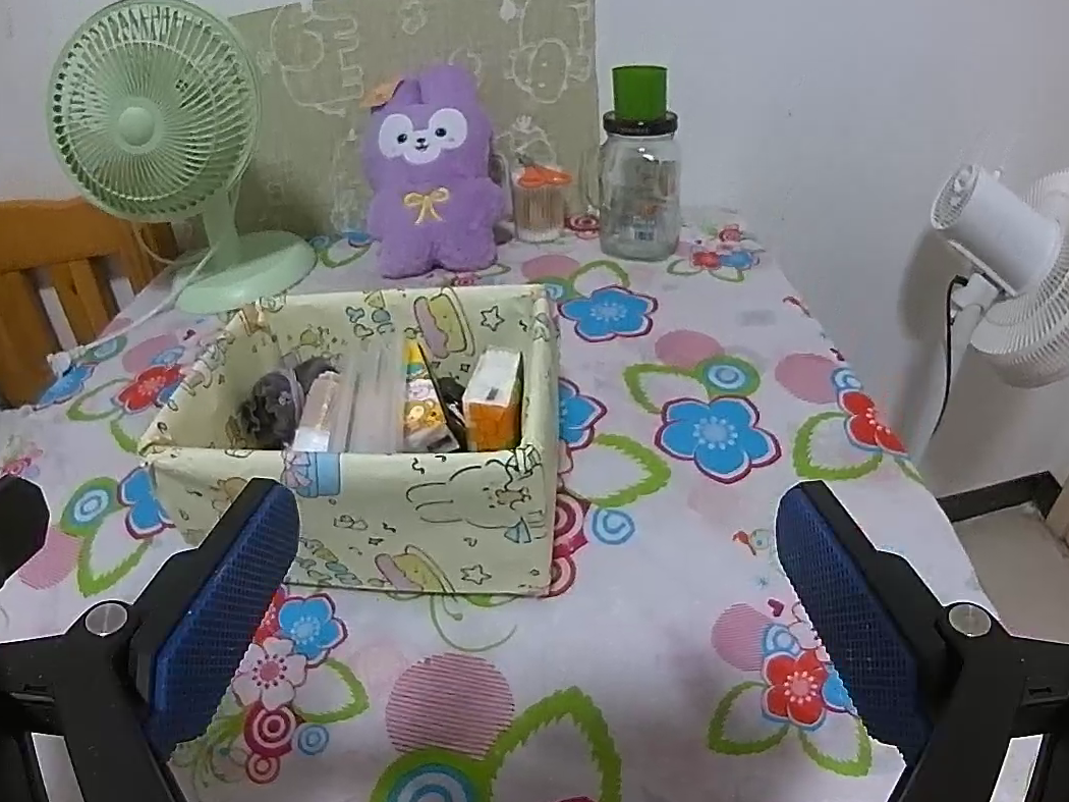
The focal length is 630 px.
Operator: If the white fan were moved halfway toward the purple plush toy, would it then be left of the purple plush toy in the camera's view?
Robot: No
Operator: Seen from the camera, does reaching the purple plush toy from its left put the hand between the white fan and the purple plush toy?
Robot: No
